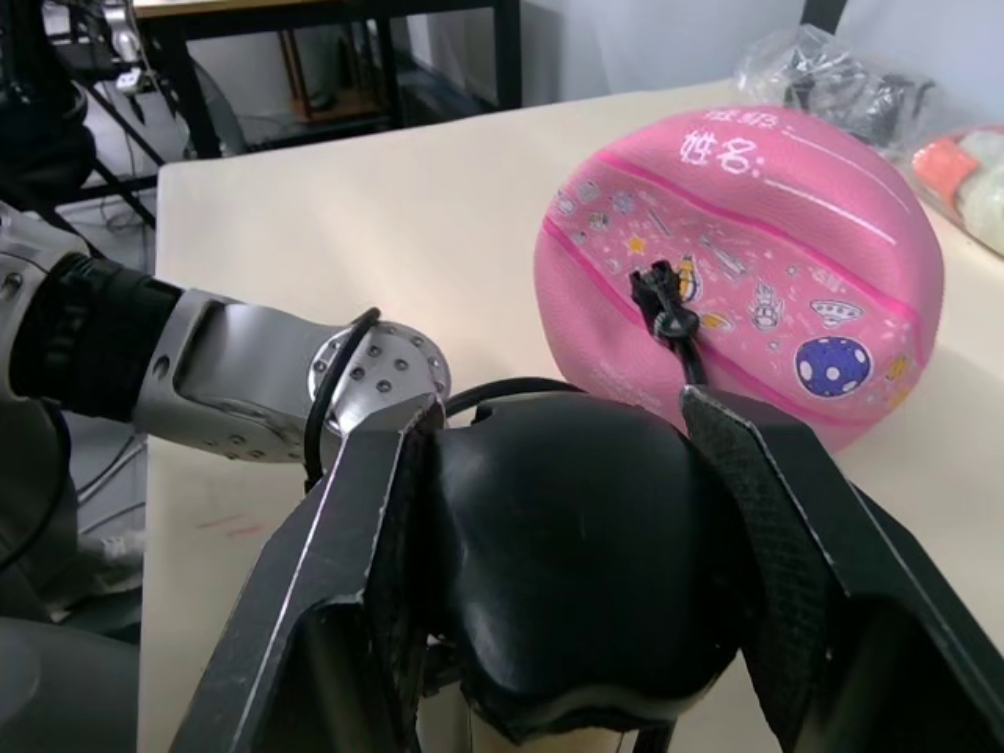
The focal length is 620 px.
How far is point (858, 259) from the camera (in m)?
0.222
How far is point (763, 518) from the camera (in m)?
0.069
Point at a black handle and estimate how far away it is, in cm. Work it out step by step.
Position in the image: (562, 534)
Edge pixels: (437, 576), (749, 545)
Size in the image = sqrt((749 - 437)^2 + (576 - 545)^2) = 314 px
Real size: about 3.7 cm
Depth = focal length * real size / size in the image = 620 * 3.7 / 314 = 7.3 cm
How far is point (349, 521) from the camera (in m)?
0.063
